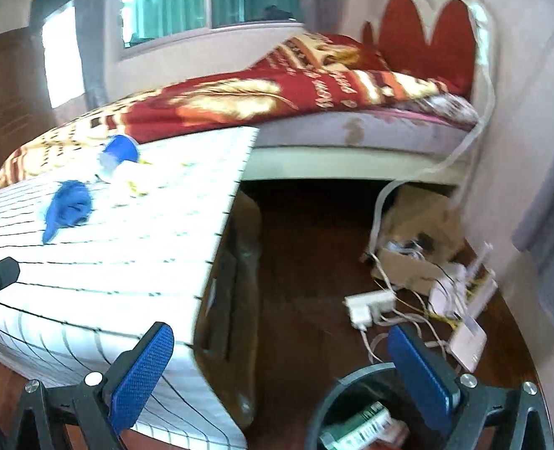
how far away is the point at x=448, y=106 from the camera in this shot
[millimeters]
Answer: 567 mm
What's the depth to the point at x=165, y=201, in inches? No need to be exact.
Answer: 12 in
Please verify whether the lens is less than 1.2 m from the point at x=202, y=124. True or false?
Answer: true
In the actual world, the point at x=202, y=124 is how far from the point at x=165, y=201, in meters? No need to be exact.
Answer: 0.36 m
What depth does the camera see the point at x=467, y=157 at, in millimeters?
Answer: 660 mm
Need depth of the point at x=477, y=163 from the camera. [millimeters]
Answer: 667 mm
